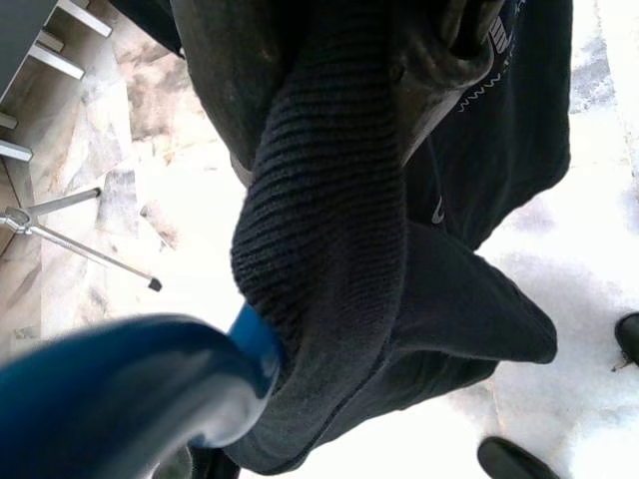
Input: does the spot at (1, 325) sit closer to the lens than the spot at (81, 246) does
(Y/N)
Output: N
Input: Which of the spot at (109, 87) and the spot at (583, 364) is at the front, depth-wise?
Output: the spot at (583, 364)
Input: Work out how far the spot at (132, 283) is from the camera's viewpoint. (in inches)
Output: approx. 43.9 inches
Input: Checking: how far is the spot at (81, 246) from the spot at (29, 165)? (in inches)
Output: approx. 30.9 inches
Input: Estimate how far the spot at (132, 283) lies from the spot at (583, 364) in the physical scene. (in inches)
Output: approx. 42.0 inches
